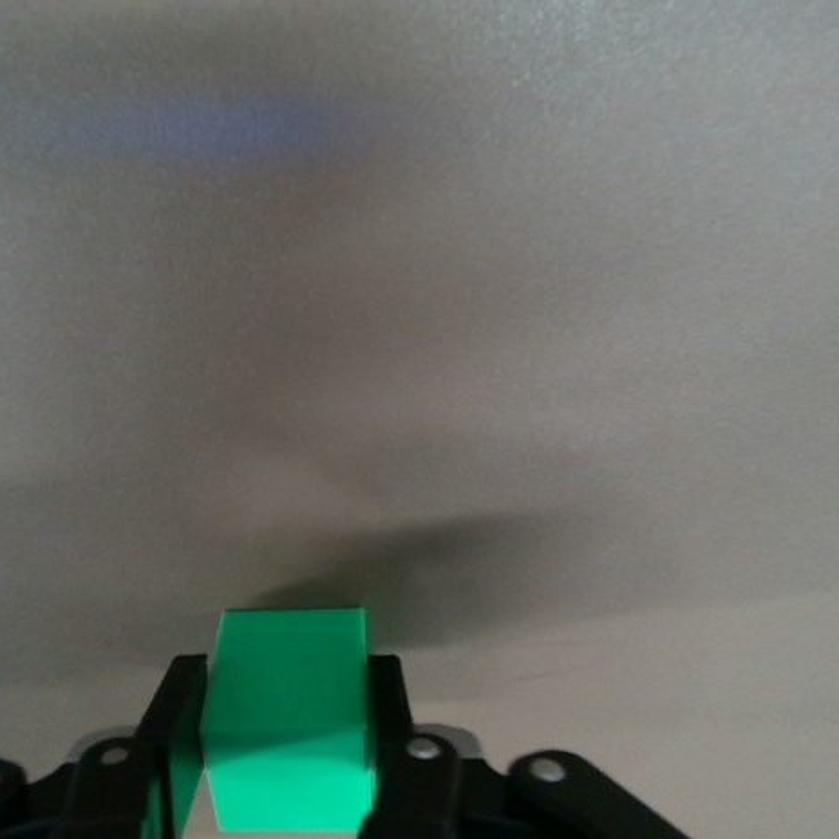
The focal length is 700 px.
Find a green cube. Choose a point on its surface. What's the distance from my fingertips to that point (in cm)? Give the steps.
Where the fingertips would meet: pixel (285, 691), depth ≈ 16.4 cm
Green cube: pixel (288, 715), depth ≈ 14.3 cm
Forward = object depth − fingertip depth = 14.3 − 16.4 = -2.1 cm
Right of the fingertips ≈ 0.2 cm
Down from the fingertips ≈ -0.3 cm
Total distance = √(forward² + right² + down²) = √((-2.1)² + 0.2² + (-0.3)²) = 2.1 cm
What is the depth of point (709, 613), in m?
0.18
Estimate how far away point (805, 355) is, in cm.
14.2
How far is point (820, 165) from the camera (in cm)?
12.4
